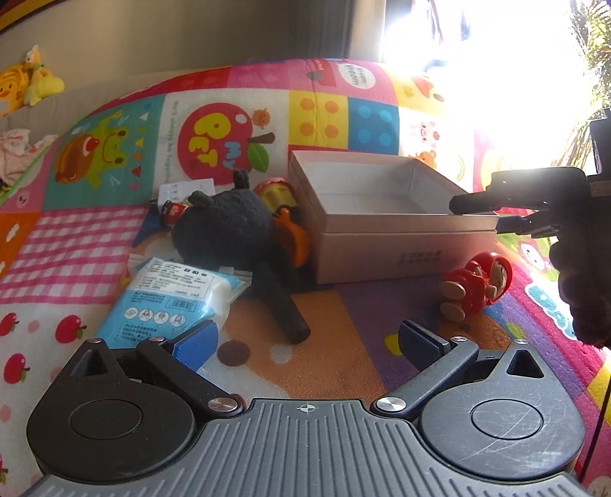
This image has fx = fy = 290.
How far away from the viewer does the surface at (328,83) sit? Use a full sentence.

The surface at (328,83) appears at a camera distance of 428 mm.

Give the pixel coordinates of the black plush toy.

(229,229)

How far off is the surface at (138,195) from whoever took this picture? Use a full sentence.

The surface at (138,195) sits 346 mm from the camera.

Point to an open pink box, then give the depth in millimeters.

(382,245), 245 mm

